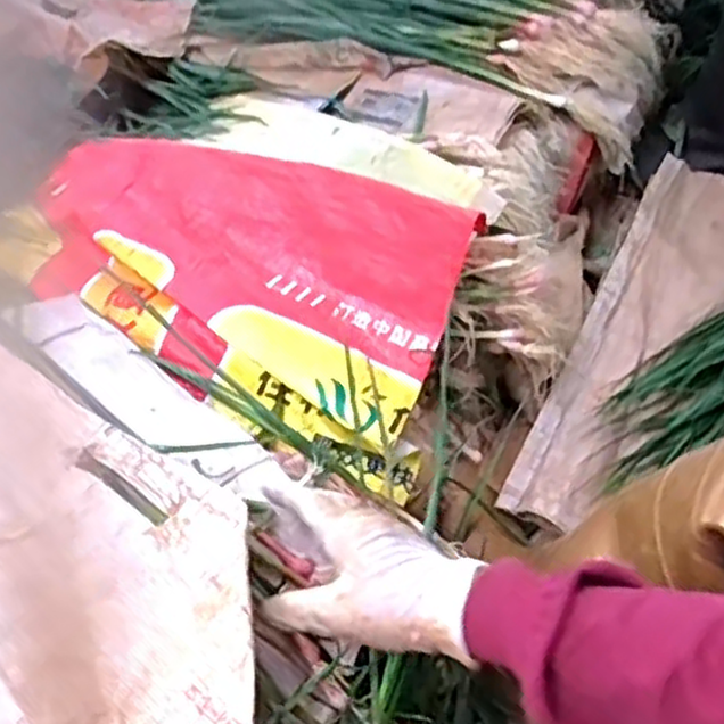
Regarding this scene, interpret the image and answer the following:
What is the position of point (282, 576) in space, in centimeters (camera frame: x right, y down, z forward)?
(-5.2, 14.0, 56.0)

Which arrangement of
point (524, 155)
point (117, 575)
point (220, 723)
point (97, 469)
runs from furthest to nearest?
point (524, 155)
point (97, 469)
point (117, 575)
point (220, 723)

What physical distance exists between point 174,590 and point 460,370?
40.6cm

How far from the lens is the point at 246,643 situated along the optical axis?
45.0 centimetres

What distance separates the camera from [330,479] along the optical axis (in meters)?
0.67

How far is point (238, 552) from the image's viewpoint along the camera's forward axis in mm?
494

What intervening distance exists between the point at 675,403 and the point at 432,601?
49.4cm

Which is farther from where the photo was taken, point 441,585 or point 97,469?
point 97,469

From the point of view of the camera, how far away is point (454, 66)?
3.151ft

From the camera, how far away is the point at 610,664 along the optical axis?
0.39 metres

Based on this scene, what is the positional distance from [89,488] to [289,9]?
0.69m

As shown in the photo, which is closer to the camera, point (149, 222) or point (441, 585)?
point (441, 585)

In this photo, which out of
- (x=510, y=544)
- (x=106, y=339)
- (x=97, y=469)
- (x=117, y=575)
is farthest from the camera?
(x=510, y=544)

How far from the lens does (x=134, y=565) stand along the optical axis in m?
0.50

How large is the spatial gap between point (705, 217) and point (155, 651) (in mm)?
806

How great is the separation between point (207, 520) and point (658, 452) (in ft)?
1.64

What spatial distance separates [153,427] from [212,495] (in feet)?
0.33

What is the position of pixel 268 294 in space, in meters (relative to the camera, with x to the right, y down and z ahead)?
(-0.082, -0.059, 0.751)

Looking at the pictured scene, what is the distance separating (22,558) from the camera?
0.47 m

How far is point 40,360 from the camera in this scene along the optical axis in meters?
0.61

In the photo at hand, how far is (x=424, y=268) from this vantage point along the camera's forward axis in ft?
2.37

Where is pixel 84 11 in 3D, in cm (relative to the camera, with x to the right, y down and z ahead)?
(-34.6, -43.7, 108.7)

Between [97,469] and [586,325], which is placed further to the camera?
[586,325]
